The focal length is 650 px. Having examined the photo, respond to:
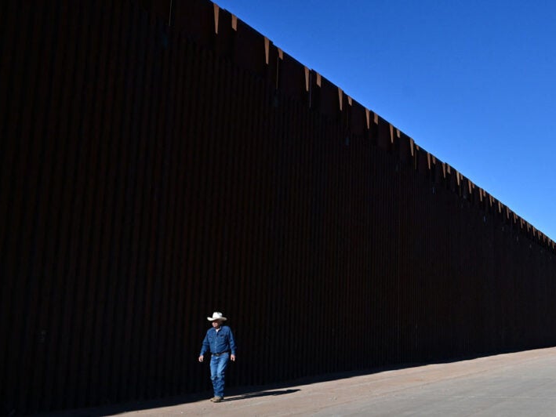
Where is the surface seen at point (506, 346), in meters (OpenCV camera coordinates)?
(12.68, 7.62, 35.66)

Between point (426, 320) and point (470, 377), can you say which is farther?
point (426, 320)

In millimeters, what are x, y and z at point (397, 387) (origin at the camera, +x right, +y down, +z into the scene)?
(2602, 3909, 14087)

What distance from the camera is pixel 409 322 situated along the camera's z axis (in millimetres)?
23212

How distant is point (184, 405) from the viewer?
11120 mm

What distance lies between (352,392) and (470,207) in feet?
64.6

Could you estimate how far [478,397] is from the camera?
1166 centimetres

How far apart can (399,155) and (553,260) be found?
1224 inches

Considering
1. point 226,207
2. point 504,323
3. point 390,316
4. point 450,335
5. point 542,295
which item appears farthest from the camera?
point 542,295

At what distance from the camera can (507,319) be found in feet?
118

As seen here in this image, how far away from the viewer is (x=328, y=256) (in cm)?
1809

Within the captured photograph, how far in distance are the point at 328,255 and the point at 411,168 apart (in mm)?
7836

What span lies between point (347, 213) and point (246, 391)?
7.33 meters

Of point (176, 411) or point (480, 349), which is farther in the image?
point (480, 349)

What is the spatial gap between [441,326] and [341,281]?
368 inches

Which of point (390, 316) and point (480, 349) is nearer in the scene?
point (390, 316)

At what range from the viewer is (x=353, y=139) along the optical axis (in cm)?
2009

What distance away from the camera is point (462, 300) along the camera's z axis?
94.5 ft

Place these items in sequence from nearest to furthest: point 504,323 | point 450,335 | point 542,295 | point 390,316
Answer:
point 390,316 → point 450,335 → point 504,323 → point 542,295

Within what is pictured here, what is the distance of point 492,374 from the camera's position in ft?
57.1

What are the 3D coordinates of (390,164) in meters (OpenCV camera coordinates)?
(3.96, -1.55, 22.63)

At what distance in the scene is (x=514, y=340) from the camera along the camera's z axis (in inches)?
1463

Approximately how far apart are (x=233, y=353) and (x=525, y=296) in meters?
33.1
